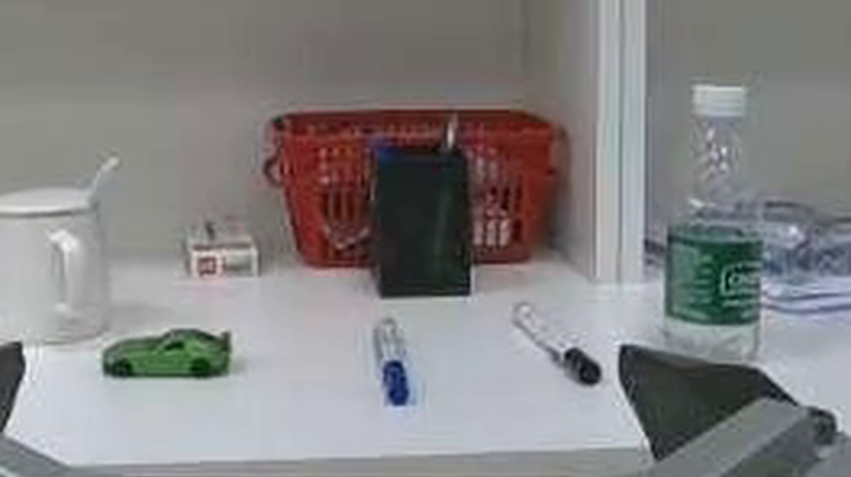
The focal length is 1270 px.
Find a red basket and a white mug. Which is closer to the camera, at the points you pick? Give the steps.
Red basket: pixel (317, 149), depth ≈ 104.3 cm
White mug: pixel (43, 240), depth ≈ 85.8 cm
Depths: 85.8 < 104.3
Answer: white mug
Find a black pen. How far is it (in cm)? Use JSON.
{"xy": [575, 362], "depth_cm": 77.4}
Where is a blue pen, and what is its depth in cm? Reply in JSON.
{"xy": [388, 343], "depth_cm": 83.5}
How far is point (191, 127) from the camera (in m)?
1.215
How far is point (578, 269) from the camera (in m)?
1.041
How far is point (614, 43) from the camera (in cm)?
98.3
